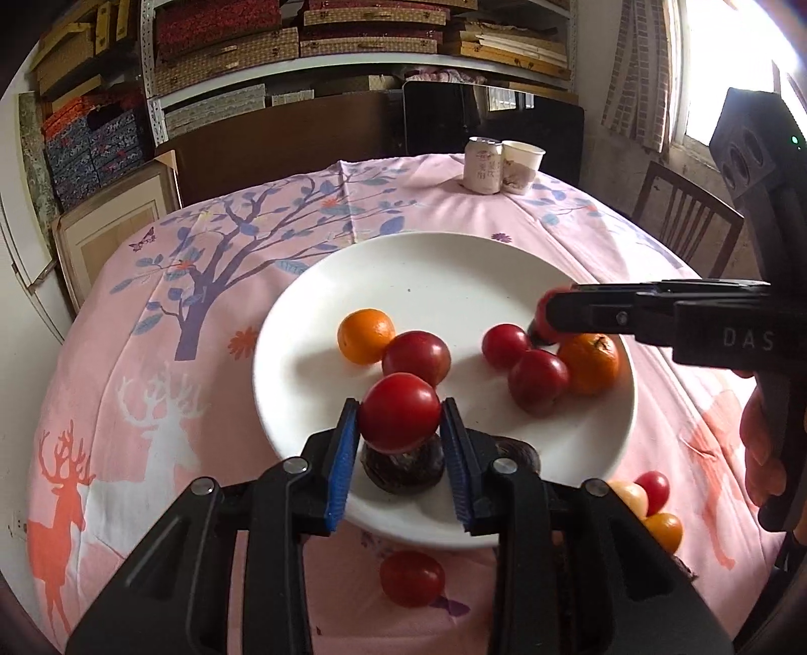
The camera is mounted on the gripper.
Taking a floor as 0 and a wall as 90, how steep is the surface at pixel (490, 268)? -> 37 degrees.
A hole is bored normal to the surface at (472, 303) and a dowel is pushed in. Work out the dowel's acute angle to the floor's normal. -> 3 degrees.
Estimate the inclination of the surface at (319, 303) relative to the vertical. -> 53 degrees.
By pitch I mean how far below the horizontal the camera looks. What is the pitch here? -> 46 degrees.
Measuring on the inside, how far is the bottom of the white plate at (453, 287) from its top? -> 3.0 centimetres.
